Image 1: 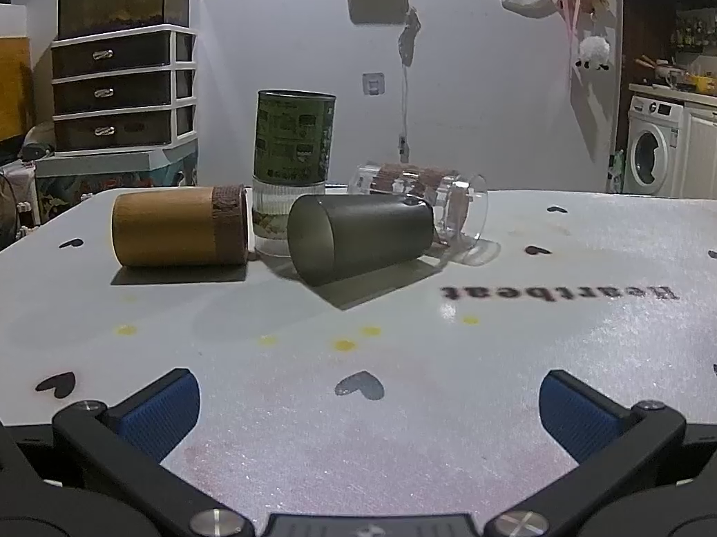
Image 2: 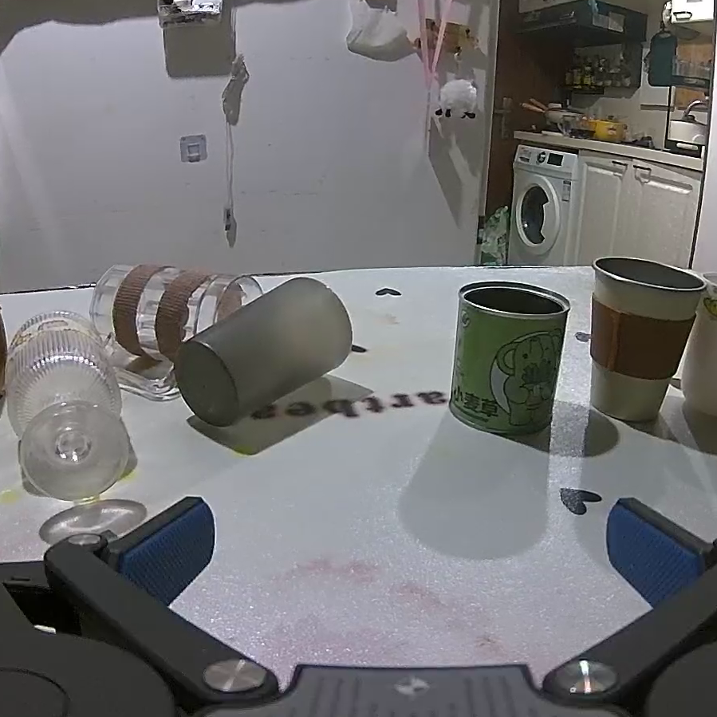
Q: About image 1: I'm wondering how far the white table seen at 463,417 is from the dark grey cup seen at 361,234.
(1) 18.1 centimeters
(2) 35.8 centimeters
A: 1
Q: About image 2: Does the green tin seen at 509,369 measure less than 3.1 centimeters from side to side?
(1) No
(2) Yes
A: 1
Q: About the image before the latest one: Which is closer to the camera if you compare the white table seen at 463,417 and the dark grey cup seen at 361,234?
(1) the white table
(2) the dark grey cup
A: 1
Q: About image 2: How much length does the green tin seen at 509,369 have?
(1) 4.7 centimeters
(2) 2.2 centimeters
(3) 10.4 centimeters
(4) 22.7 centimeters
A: 3
